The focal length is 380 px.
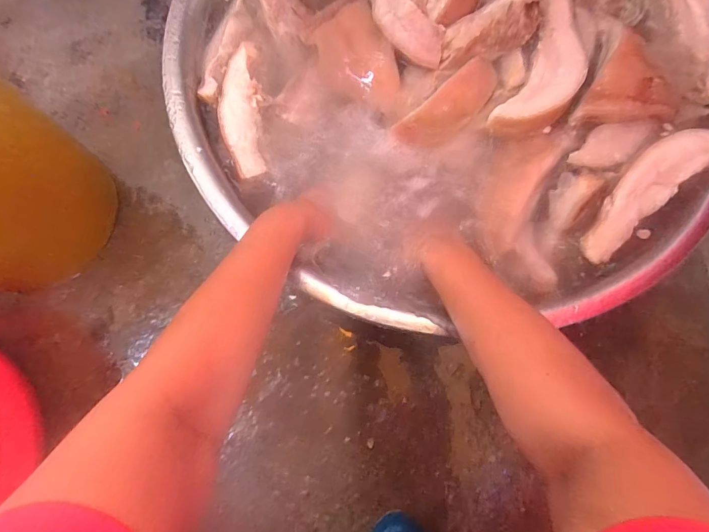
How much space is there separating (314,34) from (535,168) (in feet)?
1.000

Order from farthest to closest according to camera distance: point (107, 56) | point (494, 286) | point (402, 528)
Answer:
point (107, 56) → point (402, 528) → point (494, 286)

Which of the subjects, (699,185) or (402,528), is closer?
(699,185)

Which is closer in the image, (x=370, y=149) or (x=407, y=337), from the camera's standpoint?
(x=370, y=149)

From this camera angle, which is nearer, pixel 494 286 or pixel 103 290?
pixel 494 286

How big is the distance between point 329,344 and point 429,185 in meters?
0.269

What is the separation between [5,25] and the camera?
0.650 meters

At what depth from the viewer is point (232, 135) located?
0.444 meters

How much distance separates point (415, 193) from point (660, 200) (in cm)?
26.0

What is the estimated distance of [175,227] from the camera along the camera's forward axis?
1.965 feet

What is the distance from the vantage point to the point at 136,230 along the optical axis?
0.592m

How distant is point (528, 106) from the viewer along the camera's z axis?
0.424 m

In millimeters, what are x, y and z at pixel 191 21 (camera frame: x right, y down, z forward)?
(-198, -295, 466)

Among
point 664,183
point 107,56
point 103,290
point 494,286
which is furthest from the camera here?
point 107,56

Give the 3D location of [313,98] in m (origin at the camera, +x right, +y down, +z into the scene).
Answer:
(-0.050, -0.199, 0.460)

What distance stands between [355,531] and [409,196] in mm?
436

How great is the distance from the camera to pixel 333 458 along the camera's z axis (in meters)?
0.512

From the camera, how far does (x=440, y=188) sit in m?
0.415

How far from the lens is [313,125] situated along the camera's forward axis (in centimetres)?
44.7

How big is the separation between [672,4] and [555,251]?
32.6 centimetres

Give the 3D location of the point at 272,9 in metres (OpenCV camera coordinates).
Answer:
(-0.099, -0.310, 0.468)

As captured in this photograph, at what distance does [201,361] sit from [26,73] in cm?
72.3

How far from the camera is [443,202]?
0.411m
